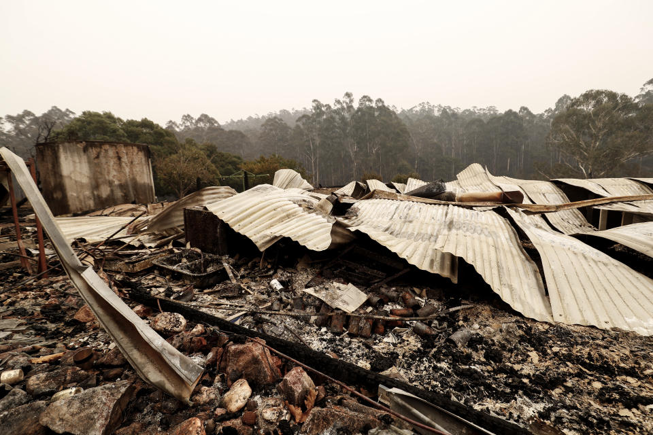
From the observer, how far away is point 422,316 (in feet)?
8.60

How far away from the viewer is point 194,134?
51.7 metres

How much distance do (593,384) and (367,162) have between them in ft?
135

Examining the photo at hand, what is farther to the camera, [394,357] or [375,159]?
[375,159]

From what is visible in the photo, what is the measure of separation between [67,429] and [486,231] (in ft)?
12.8

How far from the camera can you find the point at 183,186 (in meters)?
19.5

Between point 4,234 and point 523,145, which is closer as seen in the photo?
point 4,234

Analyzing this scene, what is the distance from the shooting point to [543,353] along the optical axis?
2.14m

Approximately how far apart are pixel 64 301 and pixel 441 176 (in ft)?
137

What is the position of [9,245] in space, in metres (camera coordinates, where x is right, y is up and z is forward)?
(-5.30, -0.47, 4.48)

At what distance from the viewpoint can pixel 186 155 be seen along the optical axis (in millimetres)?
21406

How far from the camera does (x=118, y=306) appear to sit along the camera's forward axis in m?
1.49

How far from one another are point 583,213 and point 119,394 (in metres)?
7.70

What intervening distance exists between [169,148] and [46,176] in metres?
16.5

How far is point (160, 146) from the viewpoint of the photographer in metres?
23.8

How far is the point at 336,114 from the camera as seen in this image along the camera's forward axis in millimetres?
45375

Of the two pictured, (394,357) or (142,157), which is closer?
(394,357)

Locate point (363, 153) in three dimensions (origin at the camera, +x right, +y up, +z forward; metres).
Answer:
(5.89, 10.11, 42.53)

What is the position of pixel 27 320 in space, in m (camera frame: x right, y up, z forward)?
(-2.75, -0.95, 2.46)

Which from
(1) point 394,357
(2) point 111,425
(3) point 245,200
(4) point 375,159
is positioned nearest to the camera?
(2) point 111,425

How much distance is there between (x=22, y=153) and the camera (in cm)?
3762

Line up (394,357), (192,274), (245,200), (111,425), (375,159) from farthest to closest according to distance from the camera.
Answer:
(375,159)
(245,200)
(192,274)
(394,357)
(111,425)

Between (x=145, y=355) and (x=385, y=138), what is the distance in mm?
42654
